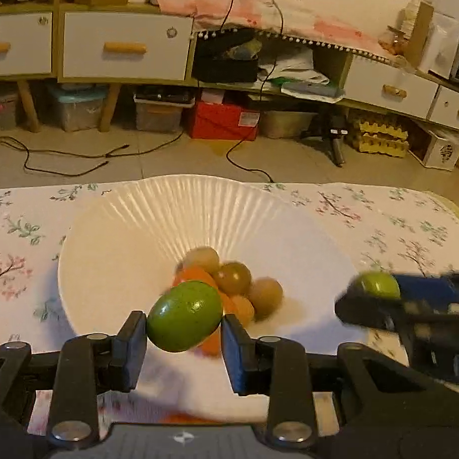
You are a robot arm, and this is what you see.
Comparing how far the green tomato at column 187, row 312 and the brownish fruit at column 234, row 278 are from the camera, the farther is the brownish fruit.
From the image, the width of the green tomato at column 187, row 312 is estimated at 3 cm.
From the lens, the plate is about 27 cm away.
